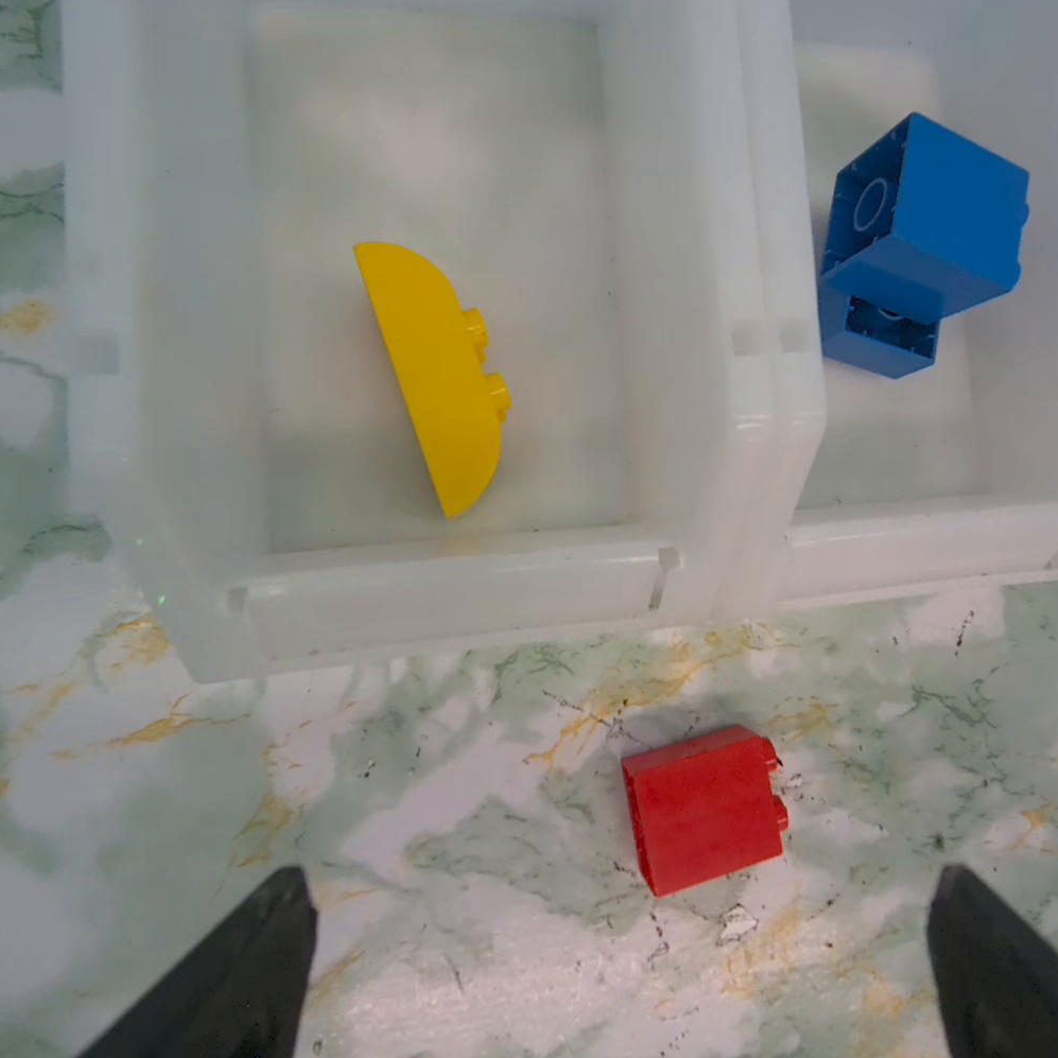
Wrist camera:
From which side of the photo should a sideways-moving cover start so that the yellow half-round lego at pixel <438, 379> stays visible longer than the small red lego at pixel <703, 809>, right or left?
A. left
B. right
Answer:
B. right
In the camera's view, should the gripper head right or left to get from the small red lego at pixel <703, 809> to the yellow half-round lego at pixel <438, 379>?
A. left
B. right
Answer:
A. left
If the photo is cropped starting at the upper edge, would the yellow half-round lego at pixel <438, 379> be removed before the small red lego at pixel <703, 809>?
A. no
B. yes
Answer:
B. yes
